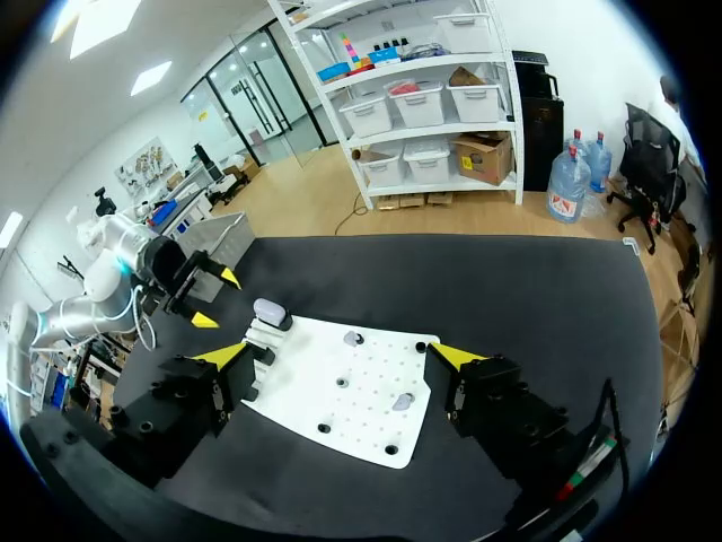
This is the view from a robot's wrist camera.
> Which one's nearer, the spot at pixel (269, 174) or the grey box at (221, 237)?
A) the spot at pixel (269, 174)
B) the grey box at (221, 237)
B) the grey box at (221, 237)
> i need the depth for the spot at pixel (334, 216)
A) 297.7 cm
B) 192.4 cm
B) 192.4 cm
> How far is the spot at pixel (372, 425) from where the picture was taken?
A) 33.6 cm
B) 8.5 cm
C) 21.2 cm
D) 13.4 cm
C) 21.2 cm
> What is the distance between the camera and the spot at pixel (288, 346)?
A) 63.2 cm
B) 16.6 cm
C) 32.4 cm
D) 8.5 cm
C) 32.4 cm
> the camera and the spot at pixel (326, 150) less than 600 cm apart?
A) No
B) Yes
B) Yes
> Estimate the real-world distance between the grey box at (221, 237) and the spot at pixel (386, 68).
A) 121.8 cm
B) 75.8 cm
A) 121.8 cm
